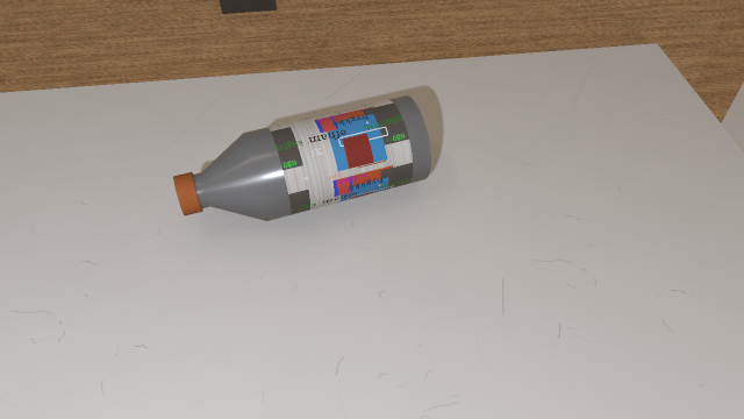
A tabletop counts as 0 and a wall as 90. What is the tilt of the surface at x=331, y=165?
55°
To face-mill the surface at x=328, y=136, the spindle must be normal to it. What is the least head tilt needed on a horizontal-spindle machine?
71°
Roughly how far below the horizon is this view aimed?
48°
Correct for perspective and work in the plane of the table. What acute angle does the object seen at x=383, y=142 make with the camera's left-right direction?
19°
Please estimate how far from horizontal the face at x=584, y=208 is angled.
0°
